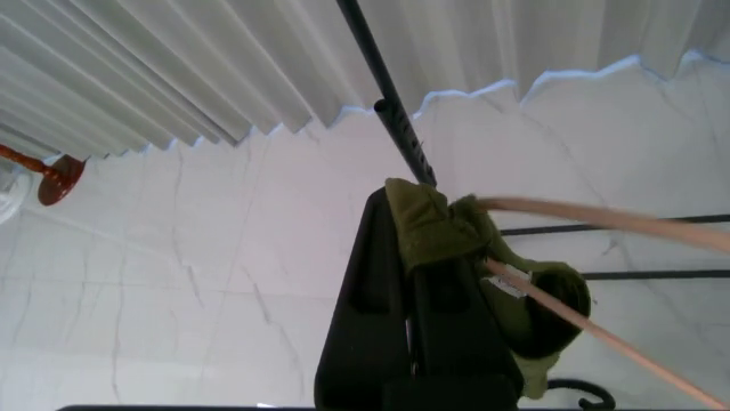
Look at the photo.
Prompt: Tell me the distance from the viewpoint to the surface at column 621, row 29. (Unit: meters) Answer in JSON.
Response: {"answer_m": 1.111}

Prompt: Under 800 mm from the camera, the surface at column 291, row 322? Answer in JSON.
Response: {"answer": false}

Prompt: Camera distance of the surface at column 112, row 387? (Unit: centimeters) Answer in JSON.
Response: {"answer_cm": 142.8}

